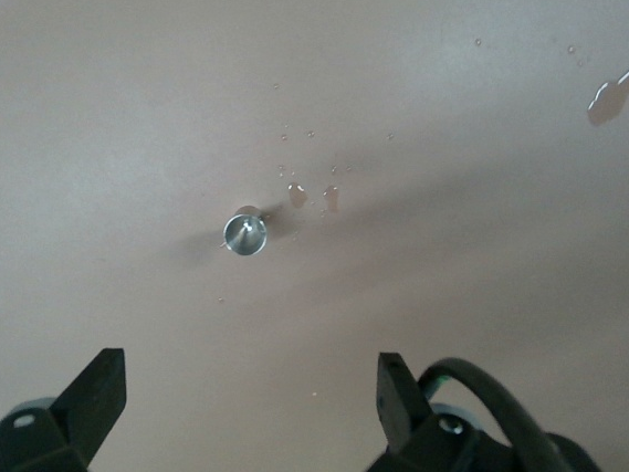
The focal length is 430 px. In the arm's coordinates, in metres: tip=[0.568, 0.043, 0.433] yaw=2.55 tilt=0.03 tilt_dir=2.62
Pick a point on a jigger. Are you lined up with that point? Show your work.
Jigger: pixel (244, 233)
Spot straight below the gripper: (260, 240)
Offset right in the picture: about -0.019 m
Offset up in the picture: about 0.008 m
Picture right, in the arm's axes = (cos(yaw), sin(yaw)) = (cos(2.55), sin(2.55)) = (-0.830, 0.558)
Picture up, in the arm's axes = (-sin(yaw), cos(yaw)) = (-0.558, -0.830)
Move = offset right * picture right + offset up * picture up = -0.019 * (-0.830, 0.558) + 0.008 * (-0.558, -0.830) = (0.011, -0.017) m
New position = tip + move = (0.568, 0.043) + (0.011, -0.017) = (0.579, 0.026) m
Distance to move = sqrt(0.011^2 + (-0.017)^2) = 0.02025 m
Lined up (within 0.02 m)? 0.02025 >= 0.02, so no
